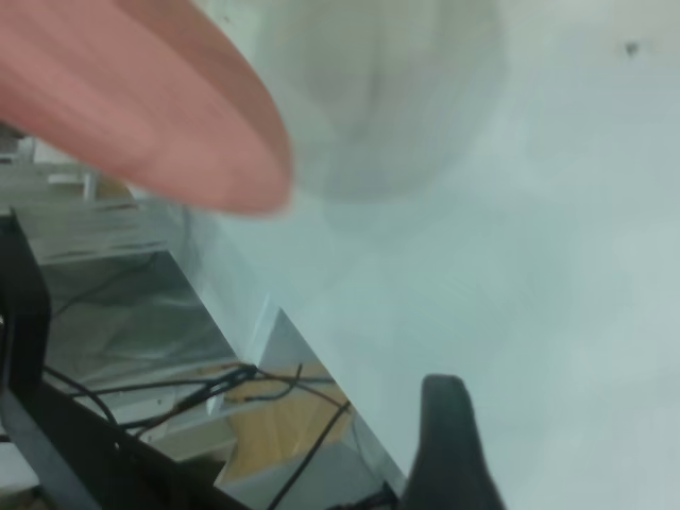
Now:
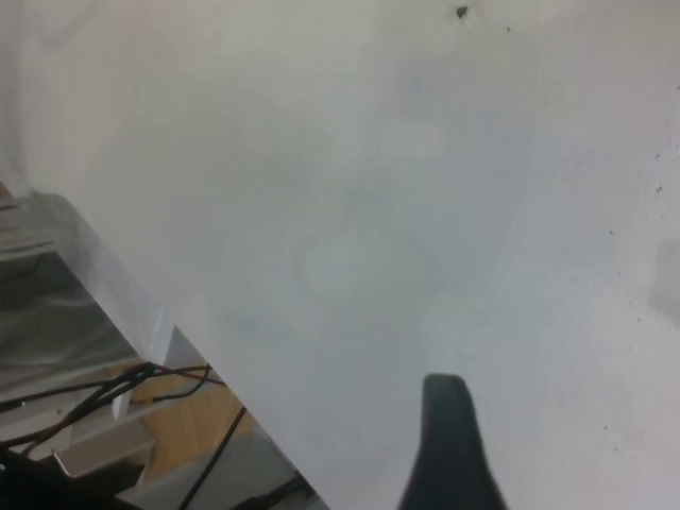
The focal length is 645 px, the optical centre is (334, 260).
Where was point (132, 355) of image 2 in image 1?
[230, 356]
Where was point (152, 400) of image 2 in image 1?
[244, 399]
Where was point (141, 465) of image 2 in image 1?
[223, 462]
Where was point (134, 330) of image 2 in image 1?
[233, 332]
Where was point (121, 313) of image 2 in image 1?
[223, 314]
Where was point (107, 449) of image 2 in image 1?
[194, 443]
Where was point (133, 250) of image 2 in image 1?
[259, 257]
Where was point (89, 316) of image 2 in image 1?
[193, 314]
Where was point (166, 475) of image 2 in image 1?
[257, 473]
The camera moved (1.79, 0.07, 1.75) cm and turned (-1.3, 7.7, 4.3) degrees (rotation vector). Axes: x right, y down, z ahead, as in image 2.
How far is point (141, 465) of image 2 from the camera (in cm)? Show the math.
In image 1: (223, 462)
Lens distortion: small
With the camera's turn undone = (223, 462) rotated by (1.3, -7.7, -4.3) degrees = (148, 463)
Disparity in x = 148 - 141 = 7 px, too small to triangulate
Estimated depth: about 259.1 cm
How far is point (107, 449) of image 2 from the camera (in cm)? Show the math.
In image 1: (194, 443)
Lens distortion: small
With the camera's turn undone = (194, 443) rotated by (1.3, -7.7, -4.3) degrees = (116, 447)
Disparity in x = 116 - 107 = 9 px, too small to triangulate
Estimated depth: about 247.3 cm
